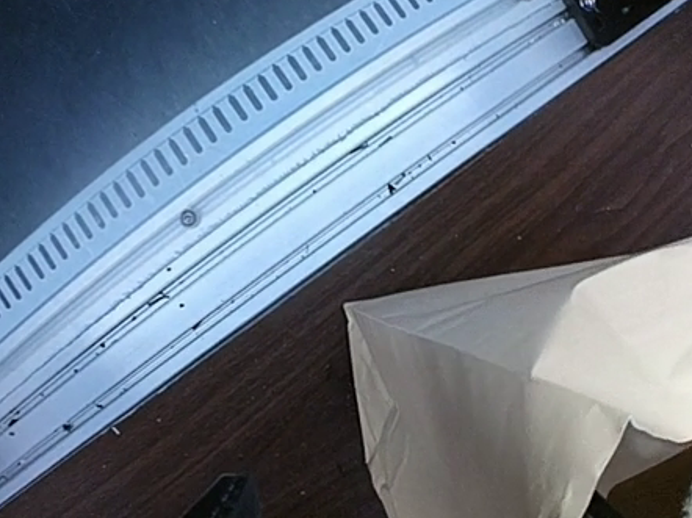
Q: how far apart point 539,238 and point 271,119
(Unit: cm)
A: Approx. 20 cm
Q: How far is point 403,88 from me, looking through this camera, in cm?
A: Approx. 32 cm
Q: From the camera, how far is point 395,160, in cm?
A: Approx. 33 cm
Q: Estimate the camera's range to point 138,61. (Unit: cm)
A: Approx. 30 cm
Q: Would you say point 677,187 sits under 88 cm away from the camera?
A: Yes
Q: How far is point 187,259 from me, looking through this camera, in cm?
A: Approx. 32 cm
